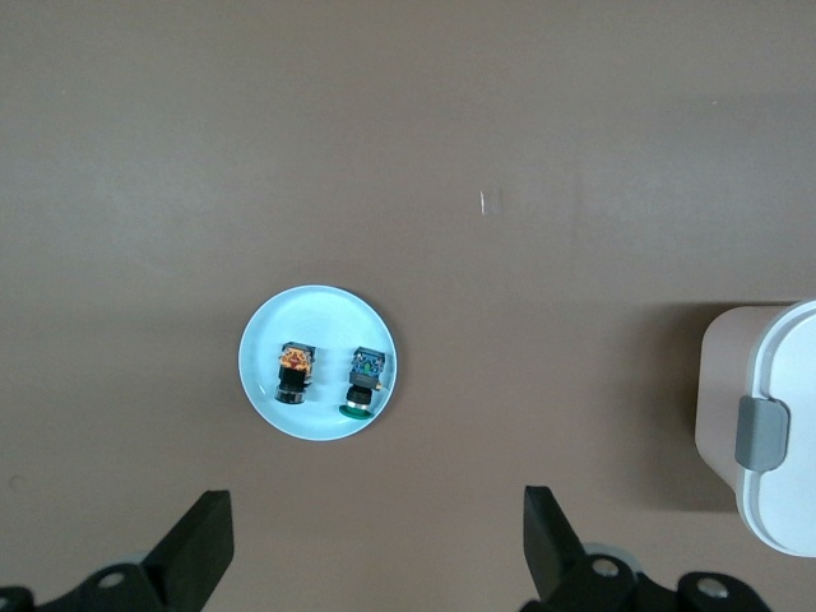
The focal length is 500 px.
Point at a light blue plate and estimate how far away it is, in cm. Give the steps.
Location: (262, 334)
Edge pixels: (239, 363), (397, 363)
Size in pixels = 397 - 239 = 158 px
True size ~ 18.5 cm
Depth = focal length * true size / size in pixels = 500 * 18.5 / 158 = 58.5 cm
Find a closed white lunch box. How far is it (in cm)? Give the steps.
Location: (780, 440)
Edge pixels: (755, 307), (755, 533)
Size in pixels = 533 - 307 = 226 px
True size ~ 21.1 cm
Depth = focal length * true size / size in pixels = 500 * 21.1 / 226 = 46.7 cm
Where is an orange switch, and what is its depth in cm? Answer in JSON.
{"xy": [295, 367], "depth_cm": 55.9}
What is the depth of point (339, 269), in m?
0.571
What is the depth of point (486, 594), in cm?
62.2
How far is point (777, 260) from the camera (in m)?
0.554
